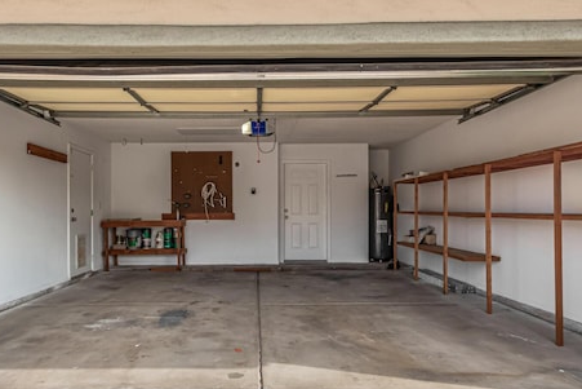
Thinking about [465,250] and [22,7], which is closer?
[22,7]

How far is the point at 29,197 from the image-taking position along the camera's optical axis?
4591 millimetres

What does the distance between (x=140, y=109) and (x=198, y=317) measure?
2.52m

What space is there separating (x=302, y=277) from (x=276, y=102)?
317 cm

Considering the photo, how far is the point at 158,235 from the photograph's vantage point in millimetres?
7307

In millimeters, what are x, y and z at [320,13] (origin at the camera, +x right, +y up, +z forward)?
(153, 983, 2273)

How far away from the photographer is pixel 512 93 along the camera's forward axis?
4324mm

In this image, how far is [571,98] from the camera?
3.85 m

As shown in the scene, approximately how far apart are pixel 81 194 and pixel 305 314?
4181 millimetres

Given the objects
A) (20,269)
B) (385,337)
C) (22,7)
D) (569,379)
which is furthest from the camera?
(20,269)

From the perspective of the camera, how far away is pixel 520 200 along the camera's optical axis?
4493mm

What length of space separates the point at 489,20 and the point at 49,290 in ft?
18.0

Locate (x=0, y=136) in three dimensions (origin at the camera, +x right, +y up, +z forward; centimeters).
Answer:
(-314, 63, 410)

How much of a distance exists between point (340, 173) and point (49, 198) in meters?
5.09

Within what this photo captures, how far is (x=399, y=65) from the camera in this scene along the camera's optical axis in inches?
112

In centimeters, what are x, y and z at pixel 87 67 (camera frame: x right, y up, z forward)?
(-137, 85, 262)

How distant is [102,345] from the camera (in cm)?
309

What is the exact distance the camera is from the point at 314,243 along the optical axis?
26.4ft

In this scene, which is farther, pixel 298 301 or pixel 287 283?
pixel 287 283

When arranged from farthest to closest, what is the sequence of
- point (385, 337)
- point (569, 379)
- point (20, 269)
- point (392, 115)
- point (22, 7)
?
1. point (392, 115)
2. point (20, 269)
3. point (385, 337)
4. point (569, 379)
5. point (22, 7)

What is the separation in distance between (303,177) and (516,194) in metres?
4.12

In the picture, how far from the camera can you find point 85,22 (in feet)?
7.24

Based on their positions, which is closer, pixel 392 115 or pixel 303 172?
pixel 392 115
